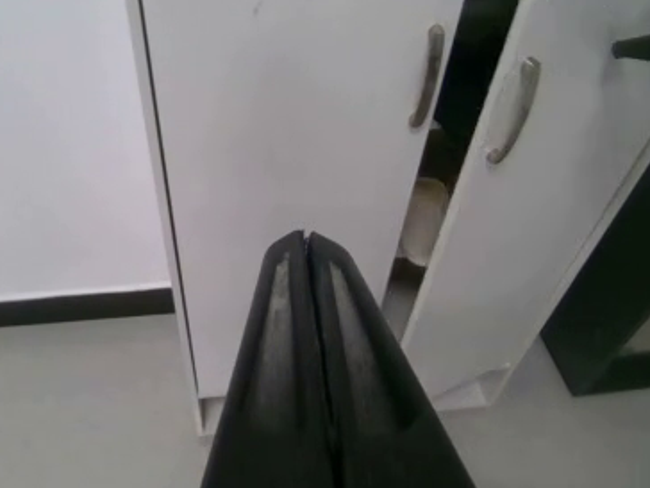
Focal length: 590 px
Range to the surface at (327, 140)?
0.627 m
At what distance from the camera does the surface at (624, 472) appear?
1.182 m
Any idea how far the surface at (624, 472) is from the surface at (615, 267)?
0.412 m
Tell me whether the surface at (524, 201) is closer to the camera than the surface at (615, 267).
yep
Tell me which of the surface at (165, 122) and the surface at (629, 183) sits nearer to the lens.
the surface at (165, 122)
